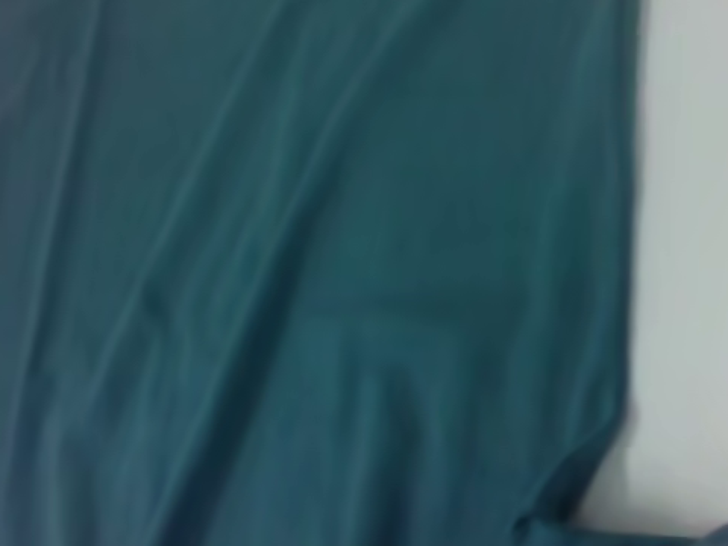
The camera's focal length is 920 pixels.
the point at [194, 431] or the point at [577, 123] in front	the point at [577, 123]
real distance the point at [261, 508] to the point at [637, 128]	20.0 centimeters
sensor-to-point at [507, 449] distance	30.3 centimeters
nearer to lens (the point at [5, 320] / the point at [637, 128])	the point at [637, 128]
distance from camera to the point at [261, 508]	36.0 centimeters
depth of the point at [414, 228]	35.8 centimeters
